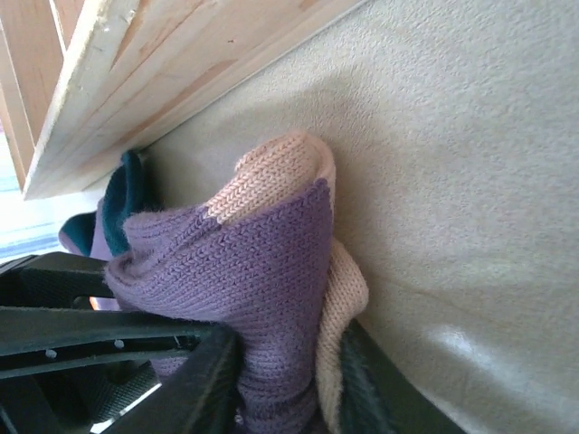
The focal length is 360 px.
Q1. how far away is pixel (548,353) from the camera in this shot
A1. 6.4 cm

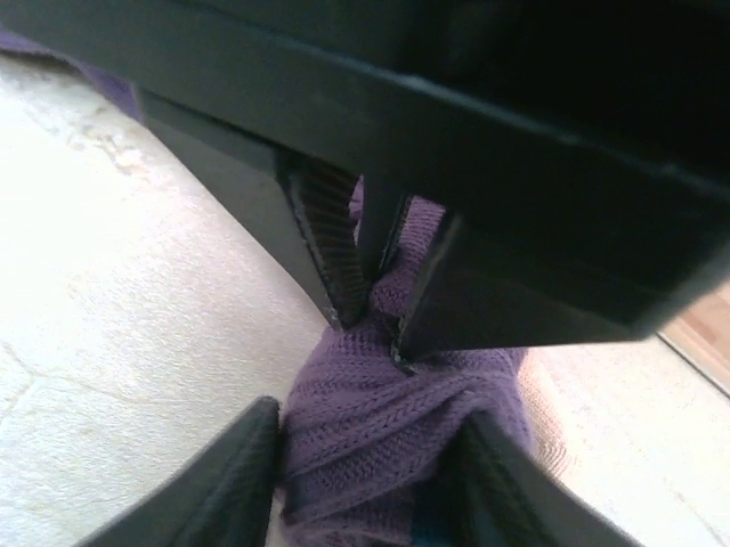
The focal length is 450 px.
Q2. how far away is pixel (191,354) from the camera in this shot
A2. 12.3 cm

